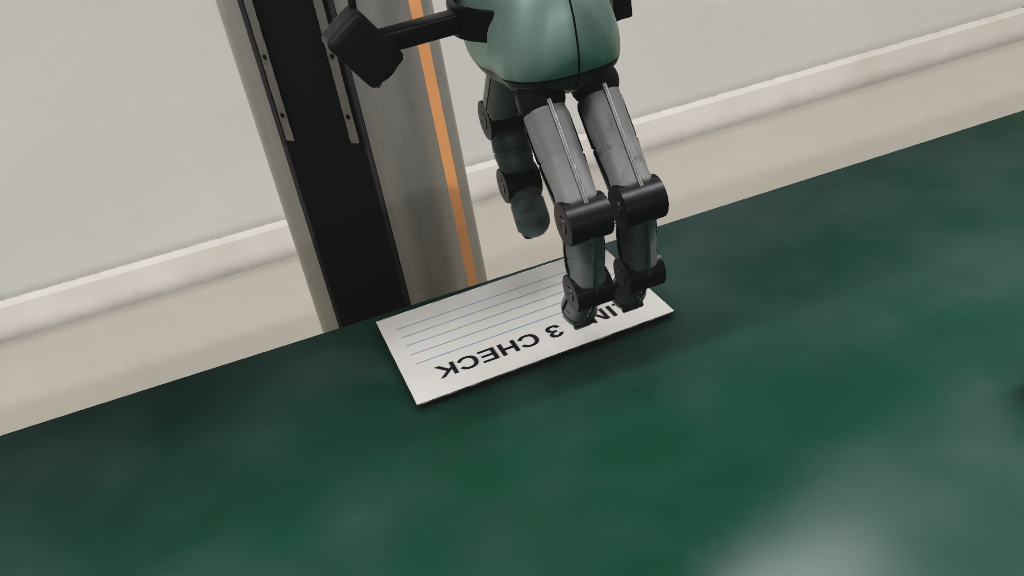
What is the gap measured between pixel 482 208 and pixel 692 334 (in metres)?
1.907

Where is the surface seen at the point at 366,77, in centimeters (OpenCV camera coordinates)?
(-5.5, -7.9, 33.0)

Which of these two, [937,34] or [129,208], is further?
[937,34]

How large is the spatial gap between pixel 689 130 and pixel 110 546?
7.437 feet

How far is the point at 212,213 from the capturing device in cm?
211.2

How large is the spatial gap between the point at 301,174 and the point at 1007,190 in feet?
2.203

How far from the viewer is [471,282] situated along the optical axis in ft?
3.199

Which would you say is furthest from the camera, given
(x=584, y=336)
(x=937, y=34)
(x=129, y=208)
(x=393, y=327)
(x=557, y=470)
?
(x=937, y=34)

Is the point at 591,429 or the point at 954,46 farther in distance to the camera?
the point at 954,46

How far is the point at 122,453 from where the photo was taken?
0.387 metres

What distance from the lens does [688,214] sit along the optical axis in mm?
2084

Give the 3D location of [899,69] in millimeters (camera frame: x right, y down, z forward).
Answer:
(1144, -645, 2593)

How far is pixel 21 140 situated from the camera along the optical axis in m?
1.899

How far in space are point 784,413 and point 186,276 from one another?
201.8cm

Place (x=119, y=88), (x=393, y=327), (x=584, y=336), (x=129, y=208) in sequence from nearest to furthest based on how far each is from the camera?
(x=584, y=336) → (x=393, y=327) → (x=119, y=88) → (x=129, y=208)

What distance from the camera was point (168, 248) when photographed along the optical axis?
2114 mm

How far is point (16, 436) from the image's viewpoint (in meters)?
0.411

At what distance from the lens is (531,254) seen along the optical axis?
2037 mm

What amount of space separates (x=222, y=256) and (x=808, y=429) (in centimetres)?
200.2

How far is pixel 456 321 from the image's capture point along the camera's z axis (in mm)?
431

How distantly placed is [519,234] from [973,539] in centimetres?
186.6

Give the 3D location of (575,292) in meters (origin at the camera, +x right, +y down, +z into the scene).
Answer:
(0.025, 0.002, 0.347)

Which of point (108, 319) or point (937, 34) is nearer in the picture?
point (108, 319)
